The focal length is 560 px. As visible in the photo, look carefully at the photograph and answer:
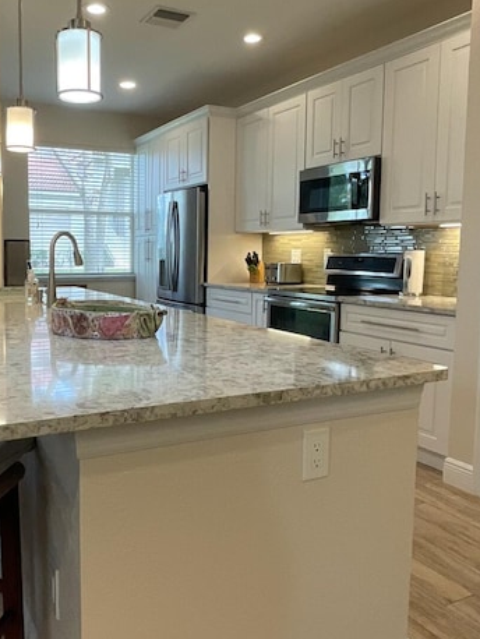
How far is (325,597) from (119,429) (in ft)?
2.41

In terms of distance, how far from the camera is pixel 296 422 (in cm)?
129

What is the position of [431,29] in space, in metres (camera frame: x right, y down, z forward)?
(1.04, -1.61, 3.24)

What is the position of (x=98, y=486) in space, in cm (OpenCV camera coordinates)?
(-27, 32, 105)

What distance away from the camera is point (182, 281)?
17.0 feet

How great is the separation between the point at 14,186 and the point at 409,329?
402 cm

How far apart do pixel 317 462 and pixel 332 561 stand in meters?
0.27

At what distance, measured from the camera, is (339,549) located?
4.68 ft

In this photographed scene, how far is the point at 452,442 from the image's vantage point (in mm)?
3022

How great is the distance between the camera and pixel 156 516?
44.5 inches

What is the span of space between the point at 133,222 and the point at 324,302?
10.7 ft

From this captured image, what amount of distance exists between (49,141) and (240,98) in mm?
2032

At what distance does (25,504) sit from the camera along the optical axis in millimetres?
1537

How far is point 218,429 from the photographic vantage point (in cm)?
118

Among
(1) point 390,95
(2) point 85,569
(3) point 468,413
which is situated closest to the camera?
(2) point 85,569

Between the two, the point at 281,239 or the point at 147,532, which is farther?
the point at 281,239

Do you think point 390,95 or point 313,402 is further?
point 390,95

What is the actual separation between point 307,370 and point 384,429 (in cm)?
28

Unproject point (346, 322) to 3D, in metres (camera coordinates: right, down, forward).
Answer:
(0.64, 0.02, 3.62)

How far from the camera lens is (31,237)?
5722 mm

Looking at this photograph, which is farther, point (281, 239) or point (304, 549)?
point (281, 239)

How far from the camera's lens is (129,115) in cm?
608

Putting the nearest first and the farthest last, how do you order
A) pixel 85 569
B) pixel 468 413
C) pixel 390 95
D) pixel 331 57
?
pixel 85 569, pixel 468 413, pixel 390 95, pixel 331 57
